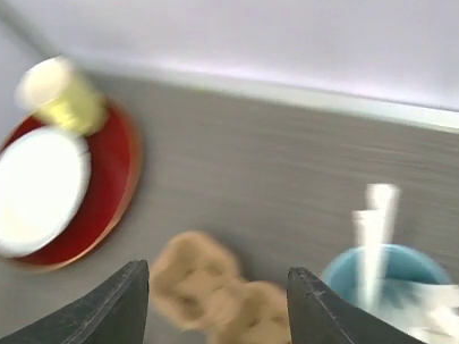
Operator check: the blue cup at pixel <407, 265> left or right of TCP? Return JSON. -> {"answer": "right"}
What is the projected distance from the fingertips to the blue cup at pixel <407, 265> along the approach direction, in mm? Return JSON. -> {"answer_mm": 126}
